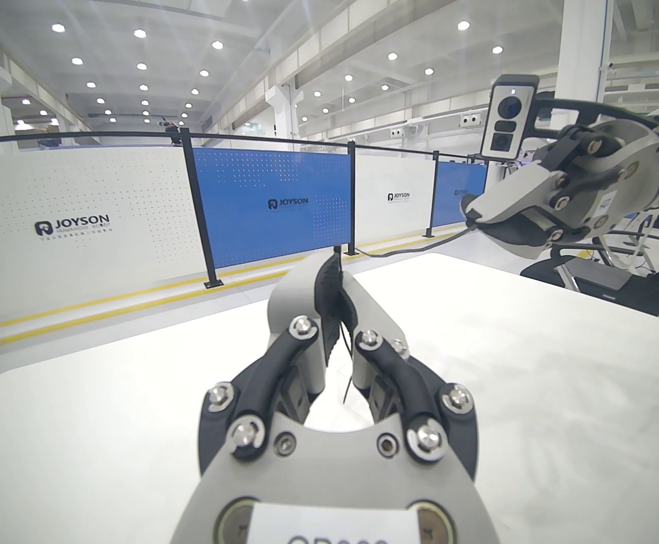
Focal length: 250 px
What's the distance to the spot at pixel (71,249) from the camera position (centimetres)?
144.3 centimetres.
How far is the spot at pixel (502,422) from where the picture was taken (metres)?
0.247 metres.
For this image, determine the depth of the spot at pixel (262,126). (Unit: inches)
218.6 inches.
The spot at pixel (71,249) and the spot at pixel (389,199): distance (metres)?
2.769 metres.
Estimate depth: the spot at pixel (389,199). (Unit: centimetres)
284.4 centimetres.
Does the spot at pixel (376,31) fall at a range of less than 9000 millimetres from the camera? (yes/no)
Yes.
